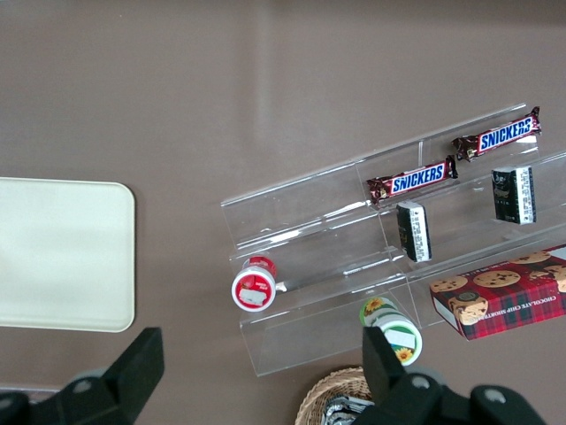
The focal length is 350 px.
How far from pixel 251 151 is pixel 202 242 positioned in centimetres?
17.4

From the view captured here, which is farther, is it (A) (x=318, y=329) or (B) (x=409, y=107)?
(B) (x=409, y=107)

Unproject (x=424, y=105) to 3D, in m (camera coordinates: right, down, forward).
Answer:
(0.218, -0.167, 0.567)

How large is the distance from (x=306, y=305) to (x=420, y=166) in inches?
11.53

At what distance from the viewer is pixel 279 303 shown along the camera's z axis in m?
0.581

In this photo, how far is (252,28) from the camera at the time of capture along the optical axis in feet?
1.836

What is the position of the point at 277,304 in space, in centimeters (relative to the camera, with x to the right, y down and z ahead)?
(-1.8, 15.6, 57.9)

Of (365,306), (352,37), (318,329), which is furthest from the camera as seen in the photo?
(352,37)

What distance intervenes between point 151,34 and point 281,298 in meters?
0.477

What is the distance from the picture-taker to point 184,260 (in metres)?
0.599

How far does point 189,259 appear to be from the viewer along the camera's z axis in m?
0.599

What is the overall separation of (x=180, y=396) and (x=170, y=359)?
73 millimetres

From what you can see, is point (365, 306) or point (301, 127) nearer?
point (365, 306)

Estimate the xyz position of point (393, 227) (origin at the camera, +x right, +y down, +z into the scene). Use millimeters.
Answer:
(174, 28, 579)

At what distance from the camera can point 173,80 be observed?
0.570 m

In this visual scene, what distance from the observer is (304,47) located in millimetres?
561

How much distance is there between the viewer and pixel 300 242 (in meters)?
0.583

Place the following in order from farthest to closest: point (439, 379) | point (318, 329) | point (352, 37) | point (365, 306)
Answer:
point (439, 379) → point (352, 37) → point (318, 329) → point (365, 306)

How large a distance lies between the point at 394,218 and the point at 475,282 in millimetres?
190

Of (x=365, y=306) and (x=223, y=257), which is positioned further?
(x=223, y=257)

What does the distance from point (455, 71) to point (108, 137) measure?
57.4 cm

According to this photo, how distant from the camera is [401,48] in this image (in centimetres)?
56.1

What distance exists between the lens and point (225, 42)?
22.12 inches
